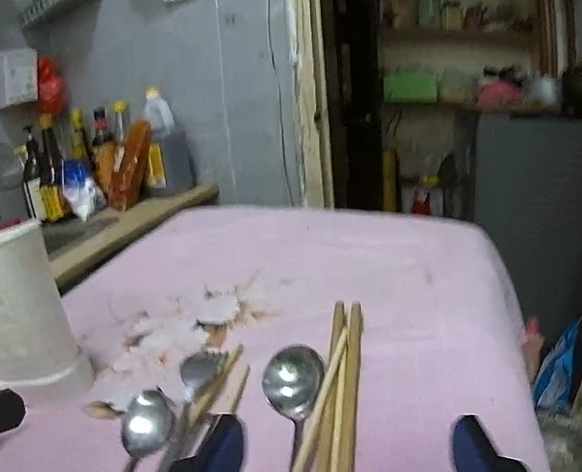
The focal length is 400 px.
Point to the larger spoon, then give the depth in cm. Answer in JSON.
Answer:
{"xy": [291, 380], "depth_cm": 22.9}

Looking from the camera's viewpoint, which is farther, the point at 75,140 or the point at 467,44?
the point at 467,44

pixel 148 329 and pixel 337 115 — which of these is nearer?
pixel 148 329

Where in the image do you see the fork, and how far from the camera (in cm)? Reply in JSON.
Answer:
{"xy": [199, 370], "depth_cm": 25.8}

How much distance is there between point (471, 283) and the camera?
0.34m

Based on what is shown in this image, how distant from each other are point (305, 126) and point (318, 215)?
34.1cm

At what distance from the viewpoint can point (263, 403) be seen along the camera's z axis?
0.24m

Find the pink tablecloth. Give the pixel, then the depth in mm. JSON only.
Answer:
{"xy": [414, 284], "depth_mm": 346}

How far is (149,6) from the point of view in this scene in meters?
0.83

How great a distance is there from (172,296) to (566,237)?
1.13 m

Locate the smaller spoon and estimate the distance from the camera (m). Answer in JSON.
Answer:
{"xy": [144, 422], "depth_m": 0.216}

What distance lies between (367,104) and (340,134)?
2.103ft

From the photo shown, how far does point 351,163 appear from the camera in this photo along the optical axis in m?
1.58

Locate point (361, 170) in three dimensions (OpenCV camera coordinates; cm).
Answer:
(27.3, -26.9, 158.7)

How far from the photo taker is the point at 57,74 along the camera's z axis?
96.1 cm

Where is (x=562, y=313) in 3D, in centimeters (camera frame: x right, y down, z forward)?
(87.3, 21.8, 106.9)

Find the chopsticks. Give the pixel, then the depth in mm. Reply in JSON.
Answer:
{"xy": [331, 468], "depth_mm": 169}

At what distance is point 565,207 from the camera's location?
3.244ft

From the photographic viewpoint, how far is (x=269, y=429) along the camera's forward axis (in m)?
0.21

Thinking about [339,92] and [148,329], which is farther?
[339,92]

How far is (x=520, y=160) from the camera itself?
99.5 cm

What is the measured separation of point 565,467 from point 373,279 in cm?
81.9
